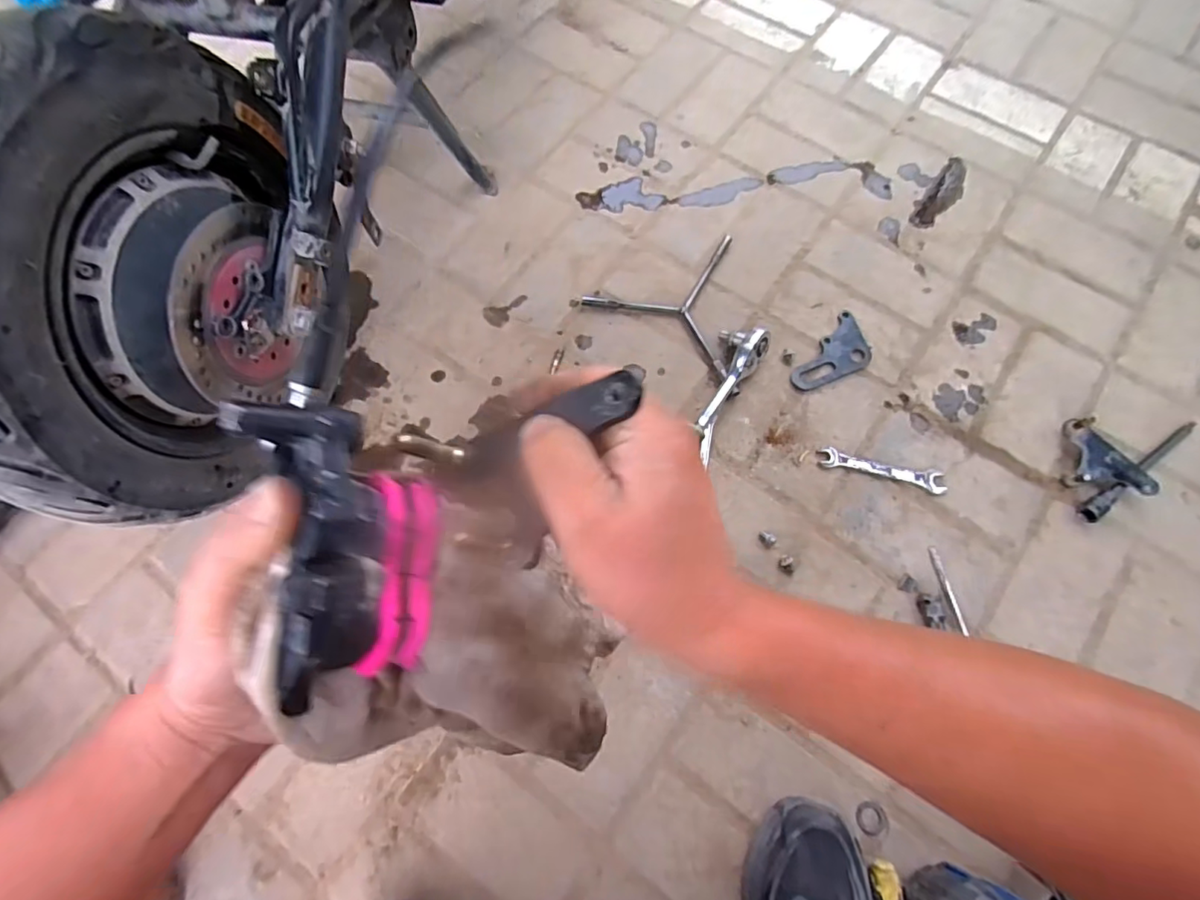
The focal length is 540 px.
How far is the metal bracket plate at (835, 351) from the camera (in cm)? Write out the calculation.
Edges: (855, 318), (796, 390)
Physical span parallel to the image plane ≈ 12.0 cm
Span in the image = sqrt((855 - 796)^2 + (390 - 318)^2) = 93 px
Distance from the camera = focal length * physical span / span in the image = 540 * 12.0 / 93 = 69.7 cm
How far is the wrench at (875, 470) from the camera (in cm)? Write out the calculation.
Edges: (816, 452), (945, 485)
Physical span parallel to the image plane ≈ 16.1 cm
Span in the image = sqrt((945 - 816)^2 + (485 - 452)^2) = 133 px
Distance from the camera = focal length * physical span / span in the image = 540 * 16.1 / 133 = 65.4 cm
